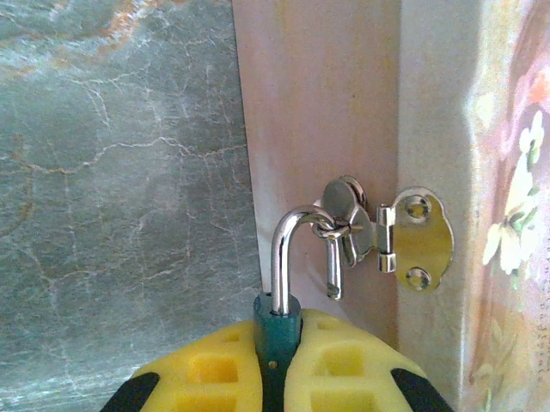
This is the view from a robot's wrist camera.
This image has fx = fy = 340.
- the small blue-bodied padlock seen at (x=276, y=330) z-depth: 8 centimeters
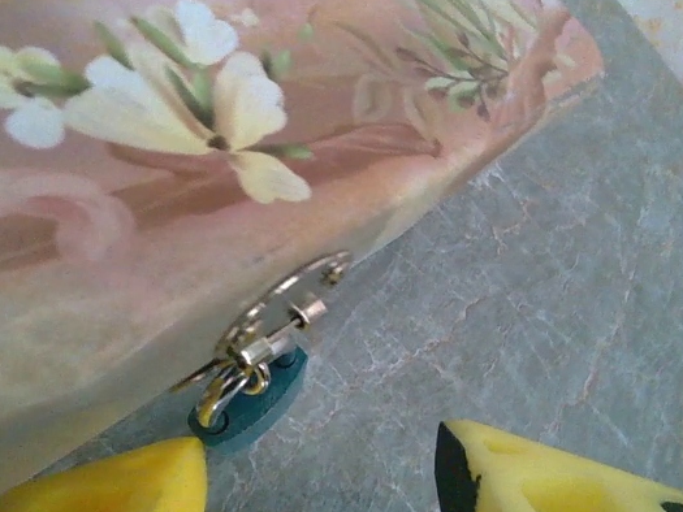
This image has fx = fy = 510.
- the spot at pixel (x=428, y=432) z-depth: 16 centimeters
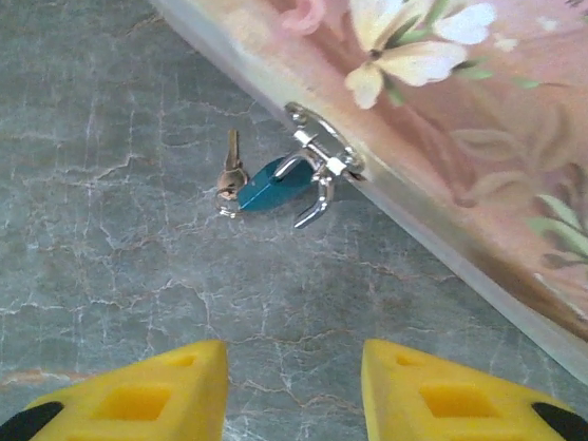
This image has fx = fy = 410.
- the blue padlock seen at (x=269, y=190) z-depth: 14 centimeters
